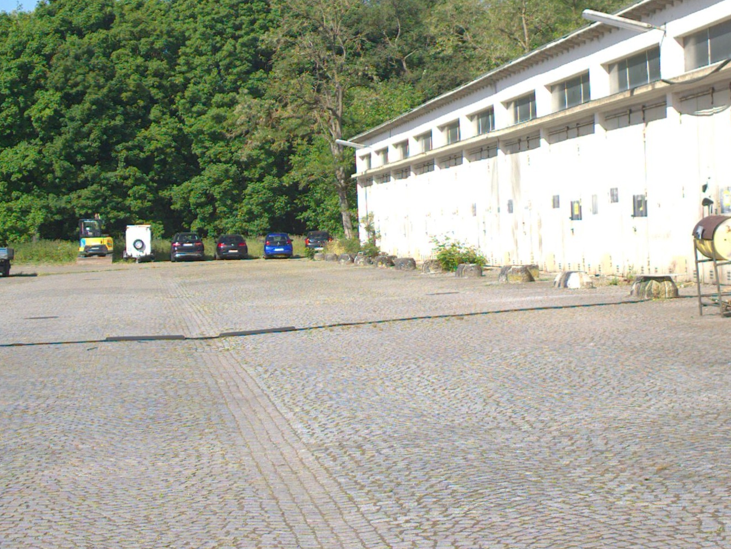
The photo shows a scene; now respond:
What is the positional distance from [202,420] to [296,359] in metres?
7.63

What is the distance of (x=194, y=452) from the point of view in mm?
13361

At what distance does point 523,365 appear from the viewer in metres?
20.1

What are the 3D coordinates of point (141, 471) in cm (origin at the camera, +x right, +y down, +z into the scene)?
(-145, 126, 1227)

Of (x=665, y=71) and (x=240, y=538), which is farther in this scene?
(x=665, y=71)

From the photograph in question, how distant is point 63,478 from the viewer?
1186cm

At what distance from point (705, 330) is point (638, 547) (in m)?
15.1

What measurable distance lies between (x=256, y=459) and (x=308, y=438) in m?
1.31

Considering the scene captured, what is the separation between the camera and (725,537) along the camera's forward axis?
8771 millimetres

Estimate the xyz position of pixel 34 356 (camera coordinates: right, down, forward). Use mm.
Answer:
(-4458, 1093, 25490)

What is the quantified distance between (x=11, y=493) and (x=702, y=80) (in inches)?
1011

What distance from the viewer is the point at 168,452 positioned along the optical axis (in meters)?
13.4

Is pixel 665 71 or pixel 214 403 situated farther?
pixel 665 71

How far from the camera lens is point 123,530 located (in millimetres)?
9754

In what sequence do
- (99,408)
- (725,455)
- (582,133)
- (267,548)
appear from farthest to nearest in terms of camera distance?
(582,133) → (99,408) → (725,455) → (267,548)

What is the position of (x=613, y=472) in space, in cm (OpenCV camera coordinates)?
(147, 116, 1125)

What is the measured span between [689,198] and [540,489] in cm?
2732

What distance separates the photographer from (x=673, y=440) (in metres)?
12.7

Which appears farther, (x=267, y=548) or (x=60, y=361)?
(x=60, y=361)

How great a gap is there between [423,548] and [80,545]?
1.69 m

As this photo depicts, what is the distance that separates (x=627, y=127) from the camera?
42.7 metres

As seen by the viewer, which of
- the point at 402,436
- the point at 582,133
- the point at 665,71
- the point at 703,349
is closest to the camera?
the point at 402,436

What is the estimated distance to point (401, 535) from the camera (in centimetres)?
945
